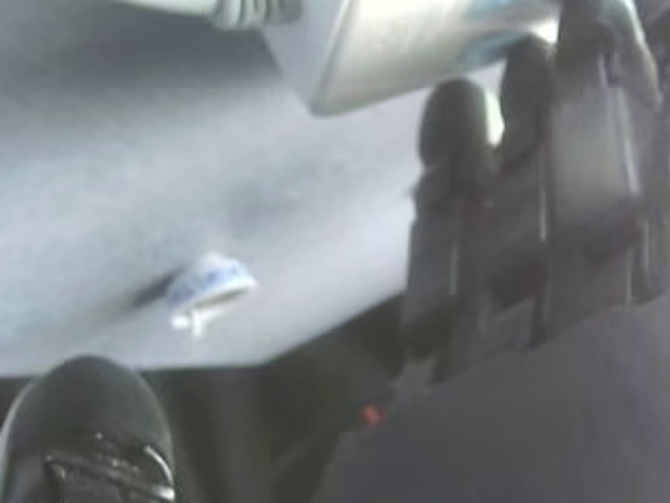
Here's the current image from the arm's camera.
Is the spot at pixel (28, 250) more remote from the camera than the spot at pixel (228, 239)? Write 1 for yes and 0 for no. 0
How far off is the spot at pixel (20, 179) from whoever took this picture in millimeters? 203 millimetres
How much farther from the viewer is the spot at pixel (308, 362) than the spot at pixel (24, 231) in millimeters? 548 millimetres
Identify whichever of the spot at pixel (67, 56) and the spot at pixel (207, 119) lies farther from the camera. The spot at pixel (207, 119)
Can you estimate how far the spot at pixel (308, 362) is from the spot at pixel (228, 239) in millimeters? 462 millimetres
